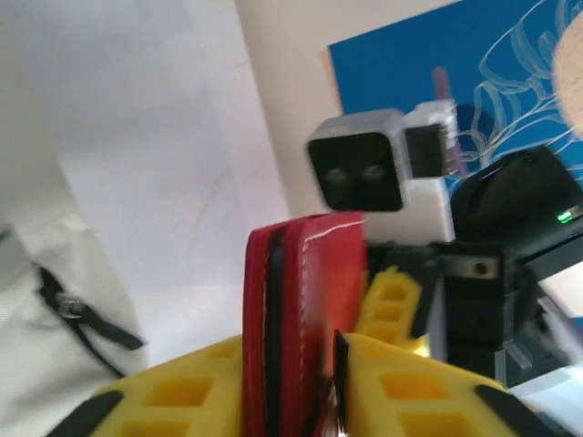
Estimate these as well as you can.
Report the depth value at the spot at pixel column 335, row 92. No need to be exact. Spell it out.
Sixty-three centimetres.
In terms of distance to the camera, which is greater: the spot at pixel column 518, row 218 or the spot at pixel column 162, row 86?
The spot at pixel column 162, row 86.
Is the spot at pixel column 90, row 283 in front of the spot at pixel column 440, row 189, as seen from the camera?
No.
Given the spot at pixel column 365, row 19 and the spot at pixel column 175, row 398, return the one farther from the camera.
The spot at pixel column 365, row 19.
